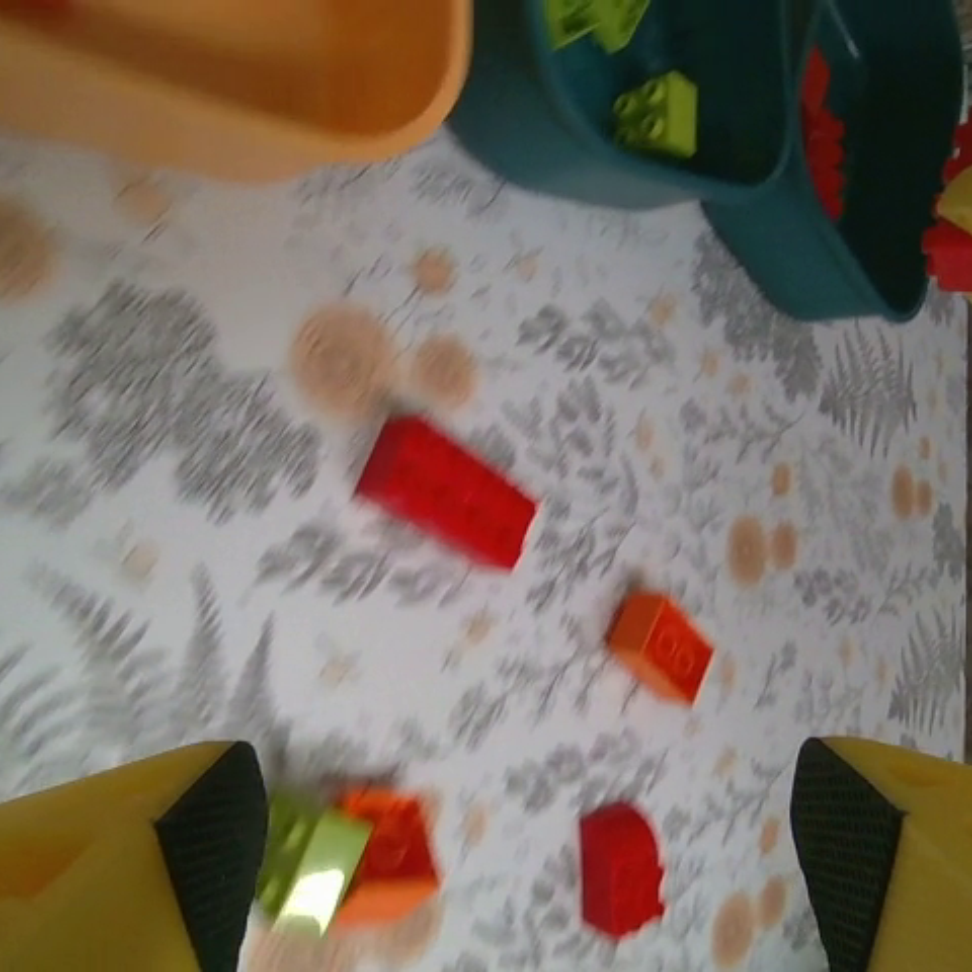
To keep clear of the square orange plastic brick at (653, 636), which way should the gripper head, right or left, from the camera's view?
left
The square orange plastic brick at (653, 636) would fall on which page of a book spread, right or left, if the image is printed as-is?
right
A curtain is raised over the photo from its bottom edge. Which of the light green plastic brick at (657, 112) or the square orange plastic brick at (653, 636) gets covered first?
the square orange plastic brick
